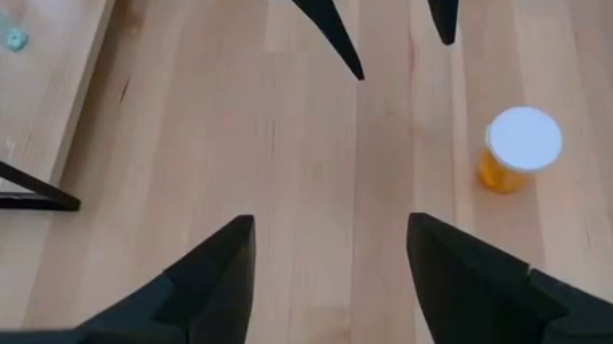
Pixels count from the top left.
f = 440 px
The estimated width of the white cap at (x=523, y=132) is 4.5 cm.
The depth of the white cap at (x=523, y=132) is 29.1 cm.
